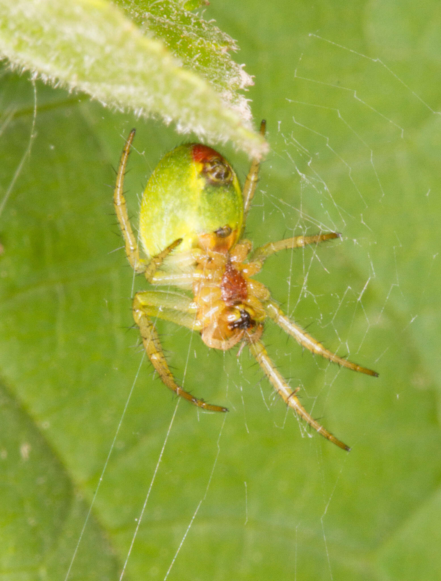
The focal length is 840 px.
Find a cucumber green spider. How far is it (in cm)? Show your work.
Location: (209, 265)
Endpoints: (134, 130), (343, 448)
Span in the image = √((343 − 134)² + (448 − 130)²) = 381 px
Real span ≈ 1.1 cm
Depth = focal length × real span ÷ span in the image = 840 × 1.1 ÷ 381 = 2.4 cm
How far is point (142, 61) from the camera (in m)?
0.014
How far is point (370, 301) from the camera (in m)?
0.028
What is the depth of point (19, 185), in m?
0.029
